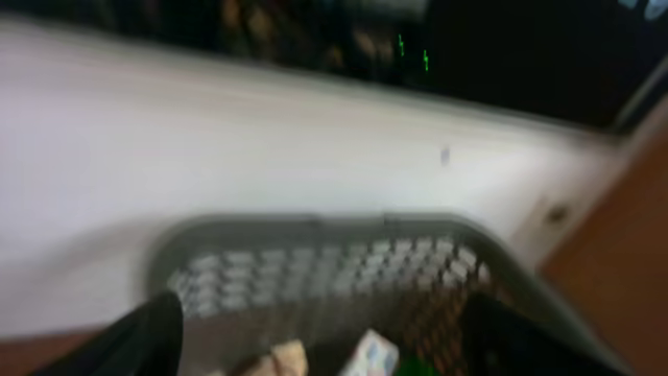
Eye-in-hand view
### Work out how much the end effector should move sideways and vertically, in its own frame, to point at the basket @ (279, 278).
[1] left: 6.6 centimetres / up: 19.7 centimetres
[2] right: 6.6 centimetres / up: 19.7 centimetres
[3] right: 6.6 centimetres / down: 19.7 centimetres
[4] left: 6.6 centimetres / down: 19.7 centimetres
4

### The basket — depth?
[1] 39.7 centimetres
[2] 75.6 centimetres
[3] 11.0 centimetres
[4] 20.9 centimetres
1

